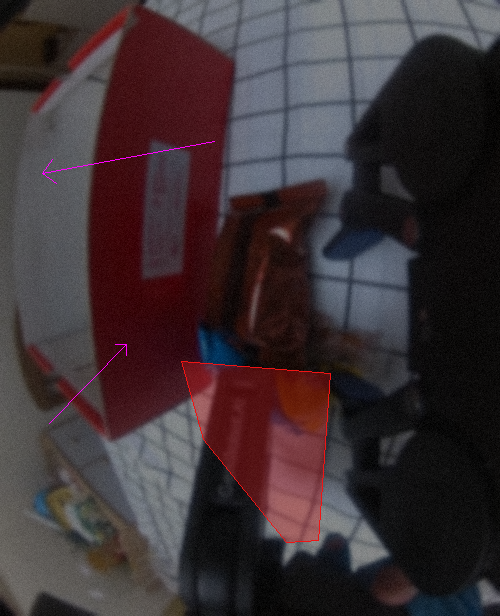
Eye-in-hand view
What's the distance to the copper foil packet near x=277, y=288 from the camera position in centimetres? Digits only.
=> 14.0
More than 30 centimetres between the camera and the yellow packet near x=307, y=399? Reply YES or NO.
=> NO
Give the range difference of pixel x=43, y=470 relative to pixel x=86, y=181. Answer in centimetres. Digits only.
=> 48.2
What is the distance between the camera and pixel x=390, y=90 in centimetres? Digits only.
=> 5.2
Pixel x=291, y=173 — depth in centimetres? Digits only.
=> 16.7
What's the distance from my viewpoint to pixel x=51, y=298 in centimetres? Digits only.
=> 26.7
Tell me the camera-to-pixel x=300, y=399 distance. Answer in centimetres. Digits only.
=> 15.2
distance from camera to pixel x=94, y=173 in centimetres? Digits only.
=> 10.4
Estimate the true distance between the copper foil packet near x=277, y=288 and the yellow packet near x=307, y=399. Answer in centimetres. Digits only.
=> 6.4
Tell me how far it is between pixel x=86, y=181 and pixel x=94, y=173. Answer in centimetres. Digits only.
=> 23.1
